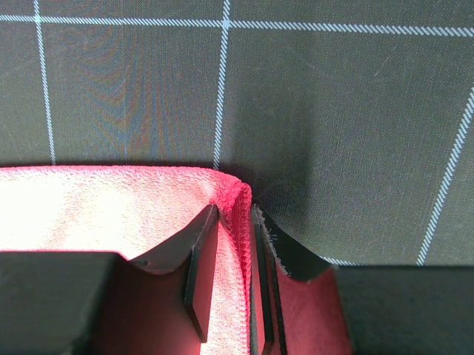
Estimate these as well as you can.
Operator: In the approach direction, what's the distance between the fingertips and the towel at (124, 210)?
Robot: Around 0.4 inches to go.
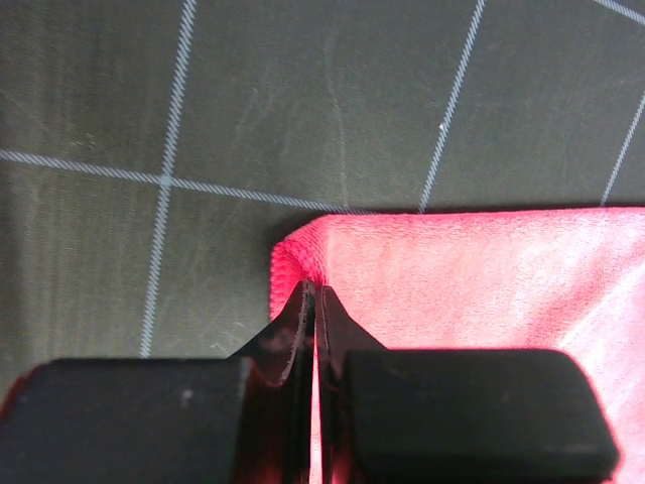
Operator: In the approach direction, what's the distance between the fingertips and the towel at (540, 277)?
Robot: Around 1.2 inches to go.
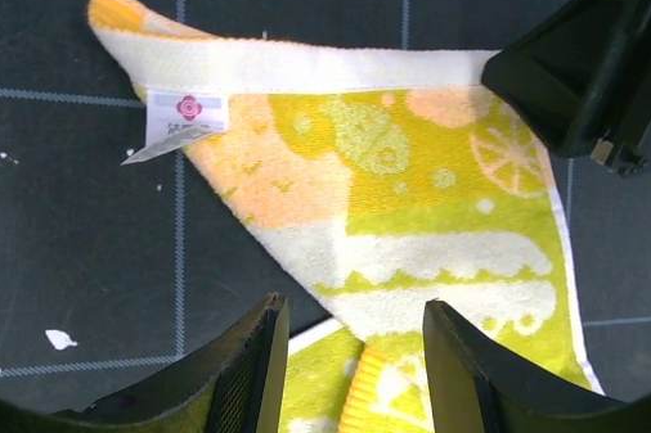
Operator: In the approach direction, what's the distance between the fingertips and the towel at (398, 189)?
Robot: Around 3.8 inches to go.
